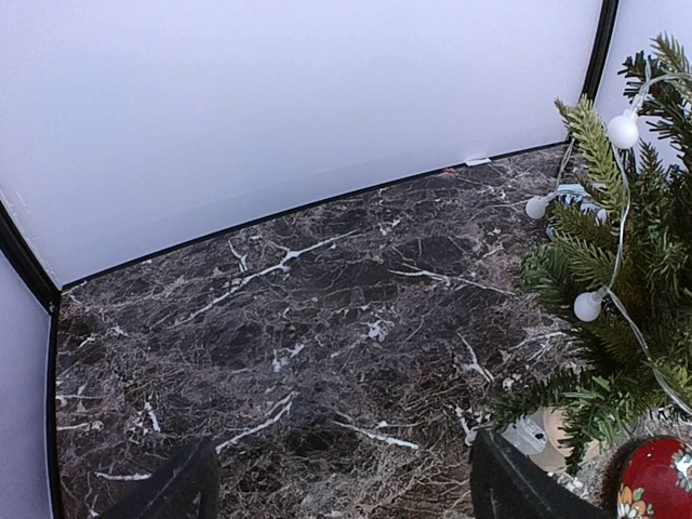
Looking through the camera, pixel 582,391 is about 15 centimeters away.
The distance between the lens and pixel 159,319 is 42 centimeters.
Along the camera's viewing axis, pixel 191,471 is 7 centimeters out.
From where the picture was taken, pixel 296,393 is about 36 centimeters away.
